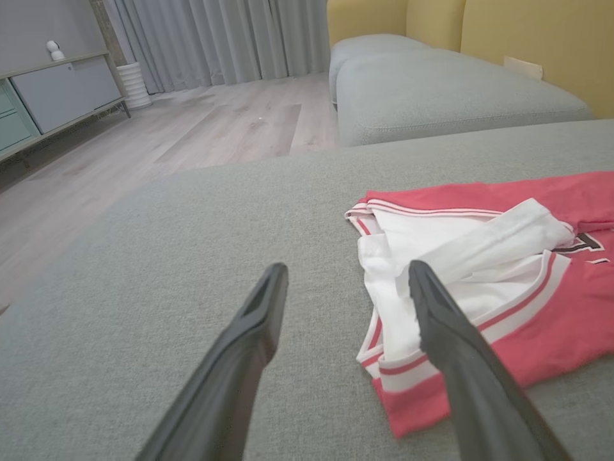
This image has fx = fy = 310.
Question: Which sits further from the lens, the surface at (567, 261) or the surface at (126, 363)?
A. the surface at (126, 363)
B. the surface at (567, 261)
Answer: A.

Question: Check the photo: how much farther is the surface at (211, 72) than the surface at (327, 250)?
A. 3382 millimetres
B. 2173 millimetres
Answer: A.

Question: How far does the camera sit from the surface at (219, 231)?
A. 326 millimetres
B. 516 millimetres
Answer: A.

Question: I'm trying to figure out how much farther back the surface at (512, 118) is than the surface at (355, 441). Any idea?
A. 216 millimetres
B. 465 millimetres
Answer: B.

